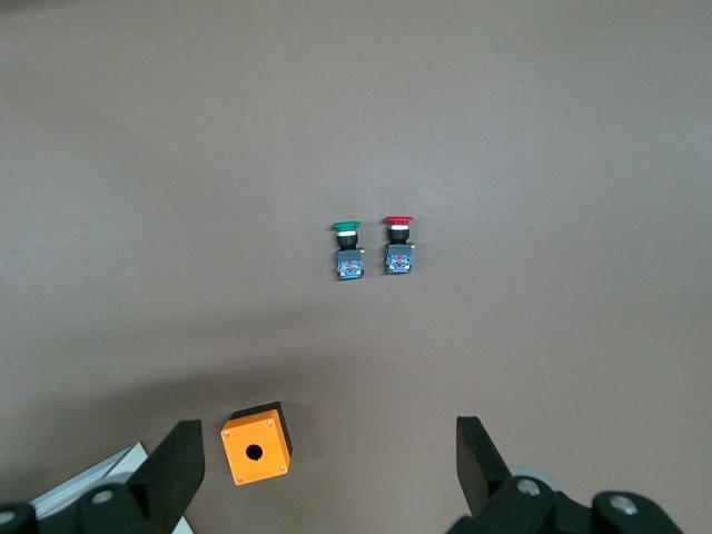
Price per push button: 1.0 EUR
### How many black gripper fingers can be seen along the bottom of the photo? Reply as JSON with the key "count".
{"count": 2}

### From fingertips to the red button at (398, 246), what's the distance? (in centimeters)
about 43.8 cm

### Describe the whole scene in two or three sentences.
A plain grey surface holds a green-topped push button and a red-topped push button standing side by side near the middle. Closer to the camera is an orange box with a dark round hole in its face and a black base. Parts of a black gripper show at the bottom edge.

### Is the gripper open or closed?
It is open.

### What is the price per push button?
The price per push button is 1.0 EUR.

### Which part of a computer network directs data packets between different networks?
A router

